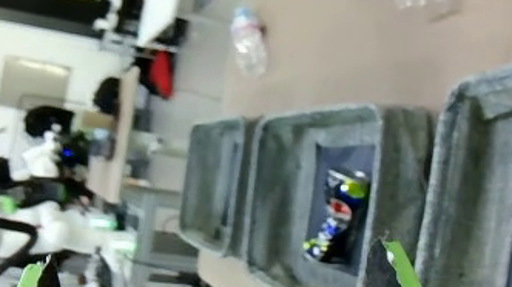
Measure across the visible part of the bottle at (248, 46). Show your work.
Real size ~ 13.5 cm
Edge pixels: (242, 8), (254, 76)
Size in the image = sqrt((254 - 242)**2 + (76 - 8)**2) = 69 px
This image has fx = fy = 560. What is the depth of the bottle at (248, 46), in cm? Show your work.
Distance = focal length * real size / size in the image = 560 * 13.5 / 69 = 109.6 cm
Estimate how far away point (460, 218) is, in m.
0.430
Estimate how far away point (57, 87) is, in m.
5.629
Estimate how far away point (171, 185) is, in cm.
300.0
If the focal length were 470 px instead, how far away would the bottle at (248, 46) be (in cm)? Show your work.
Distance = focal length * real size / size in the image = 470 * 13.5 / 69 = 92.0 cm
